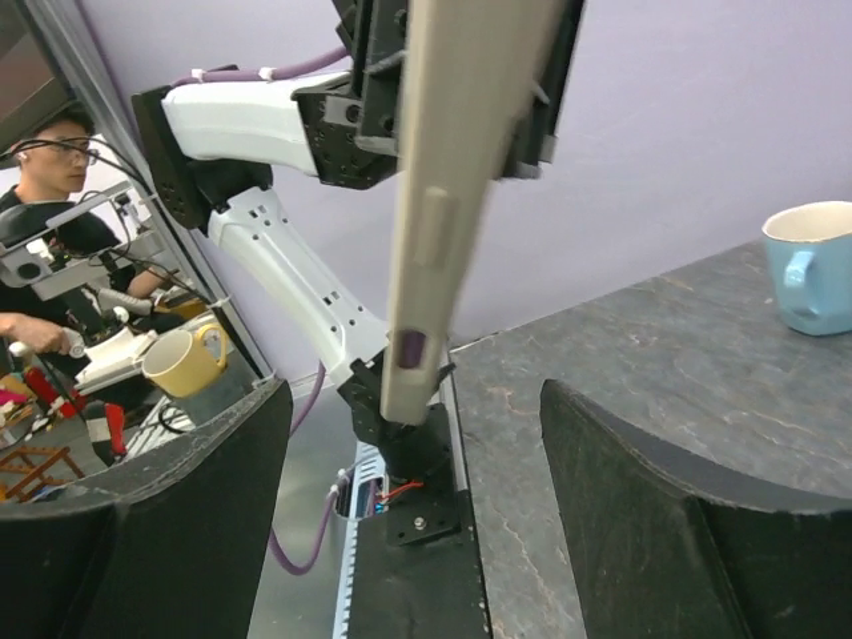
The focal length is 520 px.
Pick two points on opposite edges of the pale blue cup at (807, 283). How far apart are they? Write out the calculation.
Actual span: about 12.4 cm
Opposite edges: (807, 205), (807, 333)
Span in pixels = 333 - 205 = 128 px
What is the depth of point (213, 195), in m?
0.448
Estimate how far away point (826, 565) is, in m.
0.050
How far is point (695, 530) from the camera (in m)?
0.067
